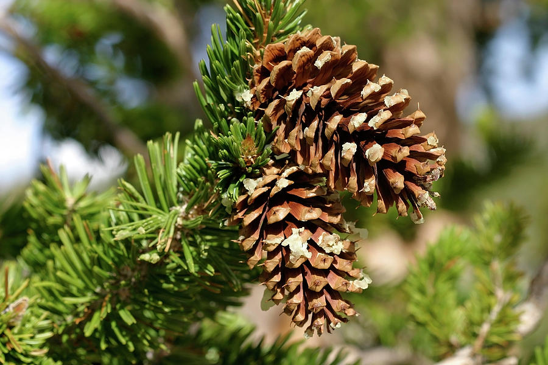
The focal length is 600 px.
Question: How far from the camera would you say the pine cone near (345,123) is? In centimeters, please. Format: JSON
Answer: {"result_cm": 21.8}

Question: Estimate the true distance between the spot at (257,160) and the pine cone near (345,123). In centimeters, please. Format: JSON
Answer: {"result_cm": 3.5}

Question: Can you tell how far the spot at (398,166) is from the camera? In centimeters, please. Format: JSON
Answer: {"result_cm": 21.7}

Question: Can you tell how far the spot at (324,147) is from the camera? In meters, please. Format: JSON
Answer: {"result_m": 0.220}

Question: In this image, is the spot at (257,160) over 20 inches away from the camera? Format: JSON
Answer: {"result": false}

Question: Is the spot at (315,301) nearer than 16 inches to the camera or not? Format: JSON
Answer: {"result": true}

